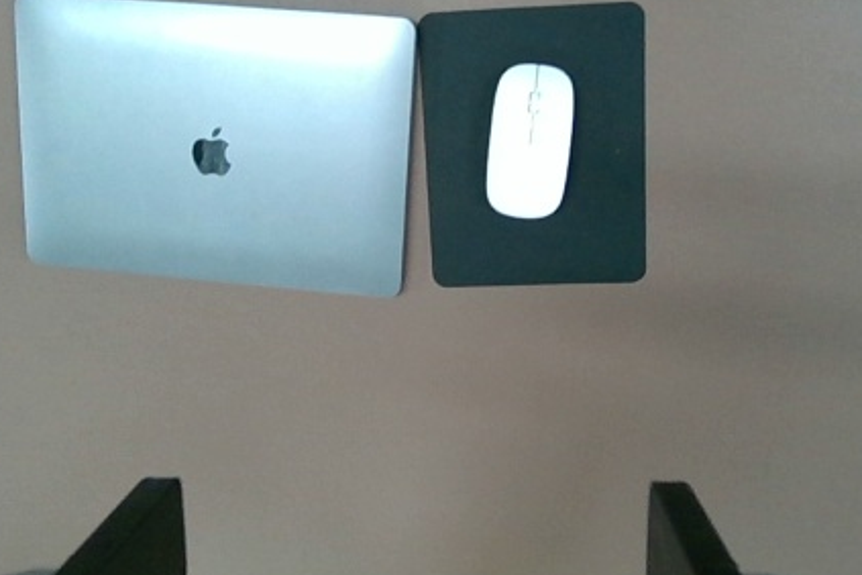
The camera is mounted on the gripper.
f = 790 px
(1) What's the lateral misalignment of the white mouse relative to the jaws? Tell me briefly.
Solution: Estimate: 5.6 centimetres to the right.
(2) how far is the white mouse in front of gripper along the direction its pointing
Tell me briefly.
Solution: 41.8 centimetres more.
